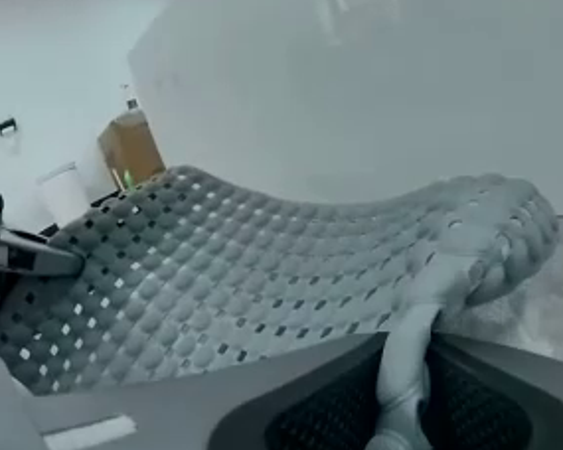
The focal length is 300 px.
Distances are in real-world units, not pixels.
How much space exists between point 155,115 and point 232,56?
0.46m

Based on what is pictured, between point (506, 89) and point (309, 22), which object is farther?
point (309, 22)

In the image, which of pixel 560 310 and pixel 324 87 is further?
pixel 324 87

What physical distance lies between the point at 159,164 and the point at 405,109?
274.1cm

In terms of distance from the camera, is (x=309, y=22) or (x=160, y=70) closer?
(x=309, y=22)

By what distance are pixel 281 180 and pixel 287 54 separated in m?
0.26

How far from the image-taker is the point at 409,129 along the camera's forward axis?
380 mm

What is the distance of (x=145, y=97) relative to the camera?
36.07 inches

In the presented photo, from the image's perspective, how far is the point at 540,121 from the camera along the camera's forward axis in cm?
24.6

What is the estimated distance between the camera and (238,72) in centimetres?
56.7

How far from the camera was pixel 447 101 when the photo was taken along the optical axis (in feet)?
1.05

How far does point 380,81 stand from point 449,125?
119 mm

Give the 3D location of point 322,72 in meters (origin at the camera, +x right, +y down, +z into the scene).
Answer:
(0.052, -0.238, 0.434)

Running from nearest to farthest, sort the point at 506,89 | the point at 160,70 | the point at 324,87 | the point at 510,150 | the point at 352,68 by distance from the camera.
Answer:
the point at 506,89
the point at 510,150
the point at 352,68
the point at 324,87
the point at 160,70

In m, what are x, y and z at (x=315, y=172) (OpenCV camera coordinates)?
(0.059, -0.096, 0.555)

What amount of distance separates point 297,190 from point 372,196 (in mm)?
175

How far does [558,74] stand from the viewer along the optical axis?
206 millimetres

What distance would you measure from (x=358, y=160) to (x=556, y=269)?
1.103 ft

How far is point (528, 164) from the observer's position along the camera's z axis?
11.11 inches

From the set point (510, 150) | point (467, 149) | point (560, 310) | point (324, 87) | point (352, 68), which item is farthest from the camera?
point (324, 87)

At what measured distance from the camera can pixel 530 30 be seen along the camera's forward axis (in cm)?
20.6

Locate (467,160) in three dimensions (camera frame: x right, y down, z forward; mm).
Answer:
(246, -85, 342)

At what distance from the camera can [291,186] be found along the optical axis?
62.1 centimetres
